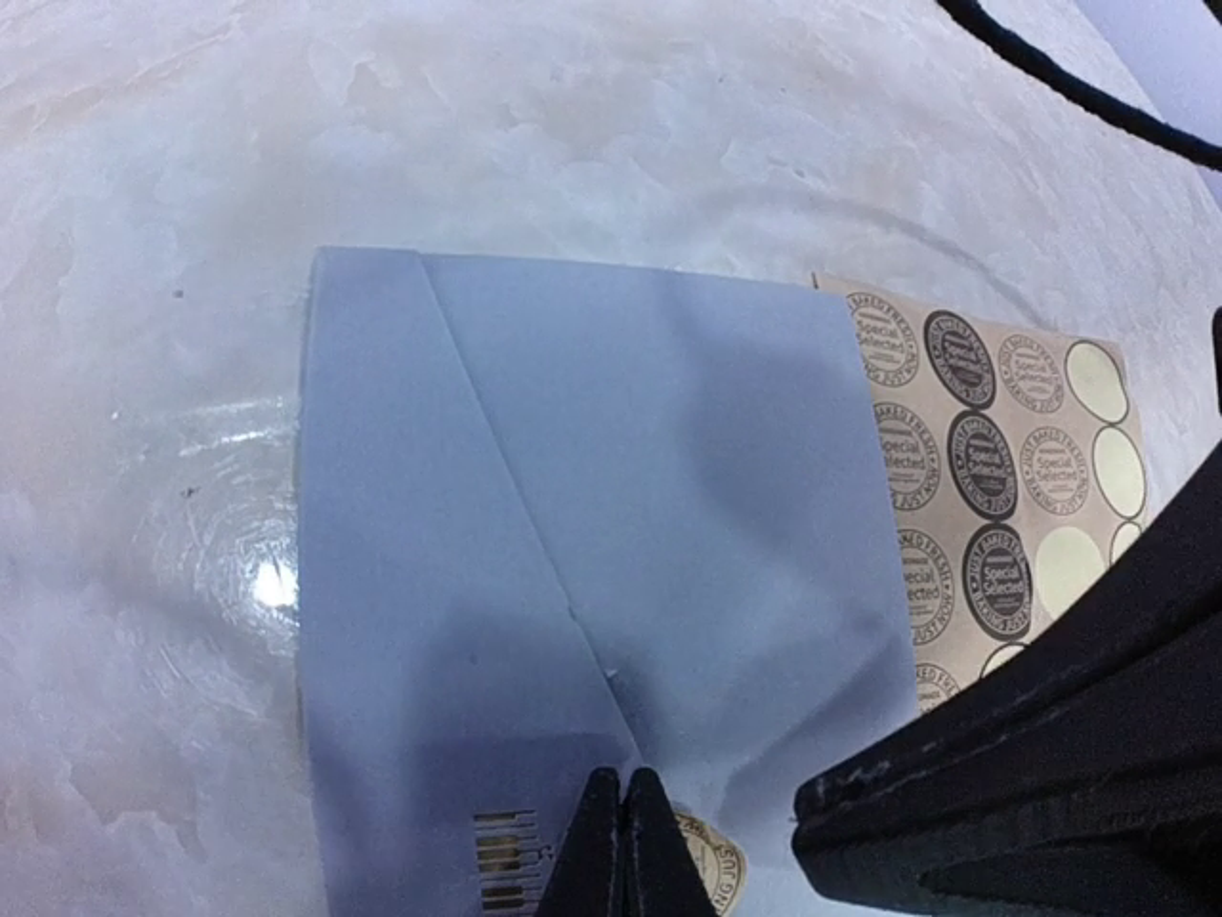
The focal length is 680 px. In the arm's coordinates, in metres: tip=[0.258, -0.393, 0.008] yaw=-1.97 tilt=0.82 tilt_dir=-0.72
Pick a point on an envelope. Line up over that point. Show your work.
Envelope: at (573, 631)
Spot straight below the gripper: (611, 788)
Gap right in the image ≈ -0.006 m
Gap up in the image ≈ 0.026 m
Image right, in the arm's axes = (cos(yaw), sin(yaw)) = (cos(-1.97), sin(-1.97)) = (-0.389, -0.921)
Image up, in the arm's axes = (-sin(yaw), cos(yaw)) = (0.921, -0.389)
Move = gap right × image right + gap up × image up = -0.006 × (-0.389, -0.921) + 0.026 × (0.921, -0.389) = (0.026, -0.005) m
New position = tip + move = (0.258, -0.393) + (0.026, -0.005) = (0.284, -0.398) m
Distance to move = √(0.026² + (-0.005)²) = 0.026 m
Lined up before moving (within 0.02 m)? 0.026 ≥ 0.02, so no
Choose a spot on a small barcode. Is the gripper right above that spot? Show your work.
Small barcode: at (506, 851)
Spot straight below the gripper: (611, 788)
Gap right in the image ≈ -0.018 m
Gap up in the image ≈ -0.010 m
Image right, in the arm's axes = (cos(yaw), sin(yaw)) = (cos(-1.97), sin(-1.97)) = (-0.389, -0.921)
Image up, in the arm's axes = (-sin(yaw), cos(yaw)) = (0.921, -0.389)
Move = gap right × image right + gap up × image up = -0.018 × (-0.389, -0.921) + (-0.010) × (0.921, -0.389) = (-0.002, 0.020) m
New position = tip + move = (0.258, -0.393) + (-0.002, 0.020) = (0.256, -0.373) m
Distance to move = √((-0.002)² + 0.020²) = 0.02010 m
Lined up (within 0.02 m)? 0.02010 ≥ 0.02, so no
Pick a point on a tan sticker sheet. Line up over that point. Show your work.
Tan sticker sheet: at (974, 459)
Spot straight below the gripper: (611, 788)
Gap right in the image ≈ 0.091 m
Gap up in the image ≈ 0.062 m
Image right, in the arm's axes = (cos(yaw), sin(yaw)) = (cos(-1.97), sin(-1.97)) = (-0.389, -0.921)
Image up, in the arm's axes = (-sin(yaw), cos(yaw)) = (0.921, -0.389)
Move = gap right × image right + gap up × image up = 0.091 × (-0.389, -0.921) + 0.062 × (0.921, -0.389) = (0.022, -0.108) m
New position = tip + move = (0.258, -0.393) + (0.022, -0.108) = (0.280, -0.501) m
Distance to move = √(0.022² + (-0.108)²) = 0.110 m
Lined up before moving (within 0.02 m)? 0.110 ≥ 0.02, so no
